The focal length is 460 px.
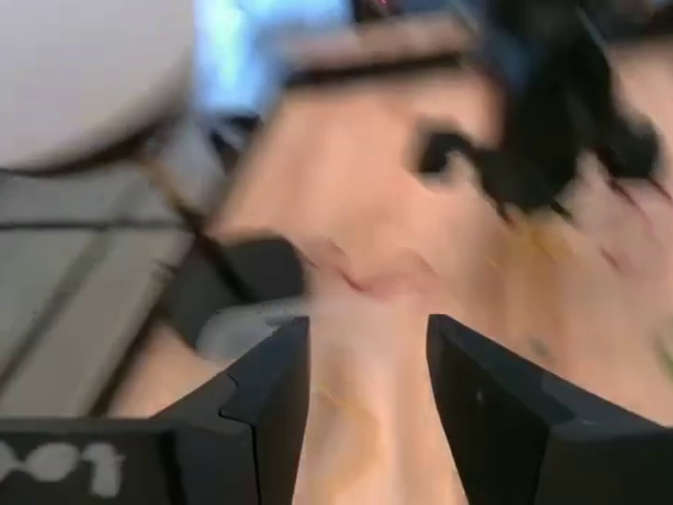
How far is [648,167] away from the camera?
0.332 meters

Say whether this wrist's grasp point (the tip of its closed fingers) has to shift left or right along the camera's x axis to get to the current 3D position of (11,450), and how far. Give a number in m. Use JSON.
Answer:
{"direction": "left", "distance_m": 0.034}

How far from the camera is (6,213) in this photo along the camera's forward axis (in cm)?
261.0

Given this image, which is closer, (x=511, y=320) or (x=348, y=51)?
(x=511, y=320)

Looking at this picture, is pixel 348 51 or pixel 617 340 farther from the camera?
pixel 348 51

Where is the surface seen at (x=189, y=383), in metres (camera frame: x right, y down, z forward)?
(-0.140, 0.125, 0.430)

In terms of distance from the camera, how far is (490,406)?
74 mm

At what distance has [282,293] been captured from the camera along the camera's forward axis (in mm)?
444

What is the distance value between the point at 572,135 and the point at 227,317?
326 millimetres

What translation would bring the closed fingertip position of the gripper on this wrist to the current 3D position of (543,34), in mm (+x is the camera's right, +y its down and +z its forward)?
(97, -132, 123)

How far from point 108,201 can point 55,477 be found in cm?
268.5

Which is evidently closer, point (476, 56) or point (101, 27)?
point (101, 27)

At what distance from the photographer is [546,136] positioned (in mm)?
264

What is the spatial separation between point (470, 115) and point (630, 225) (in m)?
0.255

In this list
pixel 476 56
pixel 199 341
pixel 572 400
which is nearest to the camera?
pixel 572 400

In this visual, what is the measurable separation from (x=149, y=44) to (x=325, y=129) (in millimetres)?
453

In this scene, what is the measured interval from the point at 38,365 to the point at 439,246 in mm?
1837

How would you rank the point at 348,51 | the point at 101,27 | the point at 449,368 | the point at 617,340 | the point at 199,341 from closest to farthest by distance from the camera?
1. the point at 449,368
2. the point at 101,27
3. the point at 617,340
4. the point at 199,341
5. the point at 348,51

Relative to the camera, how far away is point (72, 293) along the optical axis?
1.972 m

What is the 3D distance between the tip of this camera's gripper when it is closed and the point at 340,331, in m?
0.322

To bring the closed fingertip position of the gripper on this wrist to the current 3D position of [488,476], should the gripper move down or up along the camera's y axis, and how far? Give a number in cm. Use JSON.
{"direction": "down", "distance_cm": 1.7}

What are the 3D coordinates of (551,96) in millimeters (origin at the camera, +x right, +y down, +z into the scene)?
(118, -86, 249)

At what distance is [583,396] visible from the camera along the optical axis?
0.067 m

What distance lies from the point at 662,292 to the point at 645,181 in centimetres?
9.9

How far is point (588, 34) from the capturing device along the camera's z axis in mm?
232

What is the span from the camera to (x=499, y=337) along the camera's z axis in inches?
14.99

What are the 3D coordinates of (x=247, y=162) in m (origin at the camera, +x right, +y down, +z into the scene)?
(-0.130, -0.132, 0.665)
